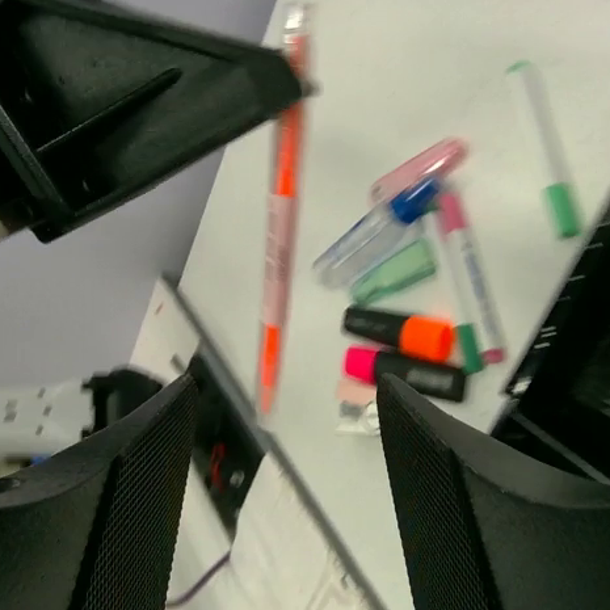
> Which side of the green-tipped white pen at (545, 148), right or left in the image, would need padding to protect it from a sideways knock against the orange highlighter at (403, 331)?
Left.
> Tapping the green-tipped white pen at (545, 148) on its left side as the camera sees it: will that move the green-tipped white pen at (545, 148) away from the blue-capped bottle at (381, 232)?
Yes.
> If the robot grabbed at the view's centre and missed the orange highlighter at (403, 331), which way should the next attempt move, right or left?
Right.
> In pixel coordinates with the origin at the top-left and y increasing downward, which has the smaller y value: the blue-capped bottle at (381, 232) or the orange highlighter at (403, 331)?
The blue-capped bottle.
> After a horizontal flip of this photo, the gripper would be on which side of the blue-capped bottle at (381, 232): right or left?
Right.
